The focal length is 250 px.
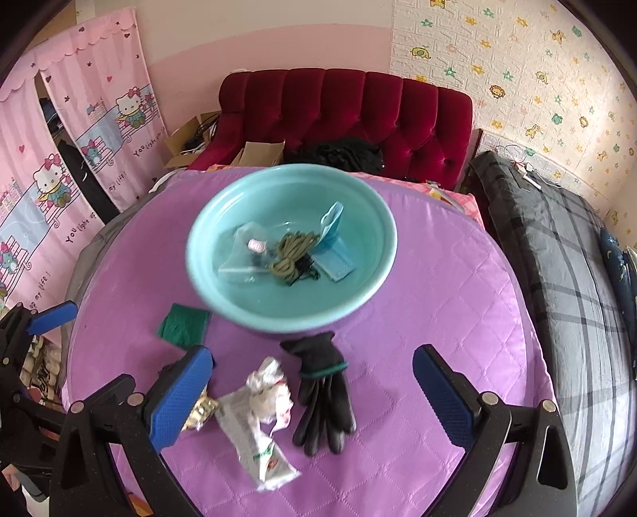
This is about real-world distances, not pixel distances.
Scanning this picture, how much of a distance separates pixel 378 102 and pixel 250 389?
1154 mm

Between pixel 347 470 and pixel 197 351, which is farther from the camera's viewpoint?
pixel 347 470

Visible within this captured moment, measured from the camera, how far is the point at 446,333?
0.302m

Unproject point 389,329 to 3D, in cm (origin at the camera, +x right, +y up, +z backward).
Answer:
(10.2, -7.3, -31.6)

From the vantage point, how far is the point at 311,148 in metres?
0.954

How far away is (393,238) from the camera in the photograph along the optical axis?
281 mm

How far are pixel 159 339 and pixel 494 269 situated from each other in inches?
22.53

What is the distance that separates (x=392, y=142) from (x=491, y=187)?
0.541m

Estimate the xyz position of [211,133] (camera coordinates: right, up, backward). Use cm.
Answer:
(-52.3, 72.5, -101.6)

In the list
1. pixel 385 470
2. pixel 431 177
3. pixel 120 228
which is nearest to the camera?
pixel 385 470

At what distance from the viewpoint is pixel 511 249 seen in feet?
2.446

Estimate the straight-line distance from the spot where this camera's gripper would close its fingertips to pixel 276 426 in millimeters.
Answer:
147

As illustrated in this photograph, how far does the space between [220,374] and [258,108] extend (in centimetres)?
116.8

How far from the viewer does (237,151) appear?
1055 millimetres

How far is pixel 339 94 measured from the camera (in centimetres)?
87.6

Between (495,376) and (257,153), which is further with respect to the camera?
(257,153)

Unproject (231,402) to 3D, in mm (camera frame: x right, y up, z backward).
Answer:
(-102, -156, -260)

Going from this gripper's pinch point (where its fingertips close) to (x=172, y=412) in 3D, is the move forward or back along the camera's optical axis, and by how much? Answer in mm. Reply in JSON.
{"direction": "back", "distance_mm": 60}

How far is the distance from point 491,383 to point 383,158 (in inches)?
41.51

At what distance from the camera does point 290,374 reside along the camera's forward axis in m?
0.295

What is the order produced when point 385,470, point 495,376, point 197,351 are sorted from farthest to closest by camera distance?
point 495,376 > point 385,470 > point 197,351

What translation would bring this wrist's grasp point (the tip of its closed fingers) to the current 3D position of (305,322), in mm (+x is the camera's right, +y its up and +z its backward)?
(-10, -8, -101)

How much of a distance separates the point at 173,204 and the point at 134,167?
1.091 m

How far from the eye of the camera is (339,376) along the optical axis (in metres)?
0.258

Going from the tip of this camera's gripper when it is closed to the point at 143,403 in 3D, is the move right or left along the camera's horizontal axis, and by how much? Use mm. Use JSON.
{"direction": "left", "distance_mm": 61}

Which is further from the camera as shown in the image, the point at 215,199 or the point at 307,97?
the point at 307,97

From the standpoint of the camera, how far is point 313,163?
924 millimetres
